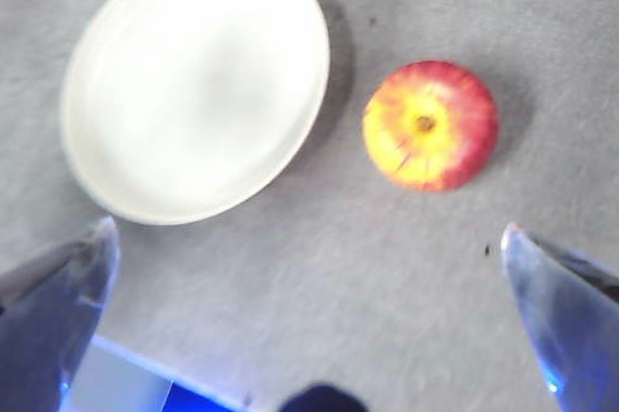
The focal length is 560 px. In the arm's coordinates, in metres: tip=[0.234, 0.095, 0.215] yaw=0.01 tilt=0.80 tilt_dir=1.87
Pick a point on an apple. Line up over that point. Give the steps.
Apple: pixel (430, 123)
Going straight down, the gripper lands at: (416, 310)
Offset right in the picture ≈ 0.020 m
Offset up in the picture ≈ 0.085 m
Picture right, in the arm's axes = (cos(yaw), sin(yaw)) = (cos(0.01), sin(0.01)) = (1.000, 0.010)
Picture up, in the arm's axes = (-sin(yaw), cos(yaw)) = (-0.010, 1.000)
Move = offset right × picture right + offset up × picture up = 0.020 × (1.000, 0.010) + 0.085 × (-0.010, 1.000) = (0.019, 0.085) m
Target = tip + move = (0.234, 0.095) + (0.019, 0.085) = (0.253, 0.180) m
Length of the move = √(0.019² + 0.085²) = 0.087 m
Lined up to begin with (within 0.02 m)? 0.087 ≥ 0.02, so no
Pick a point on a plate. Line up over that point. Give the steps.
Plate: pixel (198, 82)
Going straight down, the gripper lands at: (416, 310)
Offset right in the picture ≈ -0.146 m
Offset up in the picture ≈ 0.159 m
Picture right, in the arm's axes = (cos(yaw), sin(yaw)) = (cos(0.01), sin(0.01)) = (1.000, 0.010)
Picture up, in the arm's axes = (-sin(yaw), cos(yaw)) = (-0.010, 1.000)
Move = offset right × picture right + offset up × picture up = -0.146 × (1.000, 0.010) + 0.159 × (-0.010, 1.000) = (-0.148, 0.158) m
Target = tip + move = (0.234, 0.095) + (-0.148, 0.158) = (0.086, 0.253) m
Length of the move = √((-0.148)² + 0.158²) = 0.216 m
Lined up to begin with (within 0.02 m)? 0.216 ≥ 0.02, so no
